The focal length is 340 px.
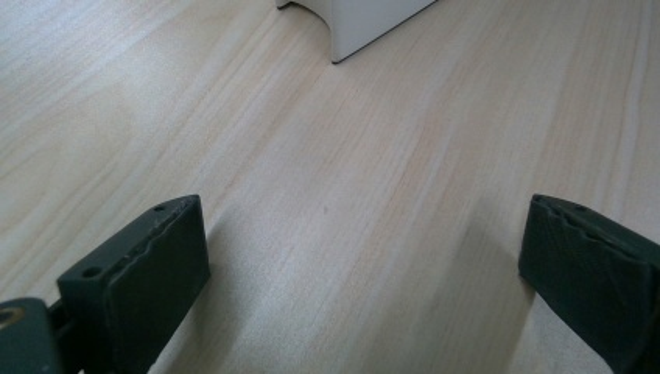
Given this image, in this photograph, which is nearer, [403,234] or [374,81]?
[403,234]

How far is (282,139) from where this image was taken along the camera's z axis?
4.61 inches

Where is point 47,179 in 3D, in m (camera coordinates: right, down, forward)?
(-0.093, -0.002, 0.110)

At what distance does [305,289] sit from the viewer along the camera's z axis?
96mm

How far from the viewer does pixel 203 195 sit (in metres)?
0.108

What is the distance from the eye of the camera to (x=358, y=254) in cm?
10.0

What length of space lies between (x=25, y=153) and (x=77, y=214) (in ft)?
0.107

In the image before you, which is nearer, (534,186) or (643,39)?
(534,186)

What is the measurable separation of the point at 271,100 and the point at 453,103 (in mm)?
67

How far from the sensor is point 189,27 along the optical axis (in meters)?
0.140

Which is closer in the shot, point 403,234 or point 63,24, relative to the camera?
point 403,234

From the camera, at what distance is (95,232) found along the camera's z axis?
102mm

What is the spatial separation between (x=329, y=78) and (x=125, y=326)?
102mm

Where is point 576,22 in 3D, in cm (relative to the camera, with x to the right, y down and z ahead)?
(10.5, -7.0, 14.3)

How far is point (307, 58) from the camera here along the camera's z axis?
0.133 meters

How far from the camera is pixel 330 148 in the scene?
11.6 centimetres
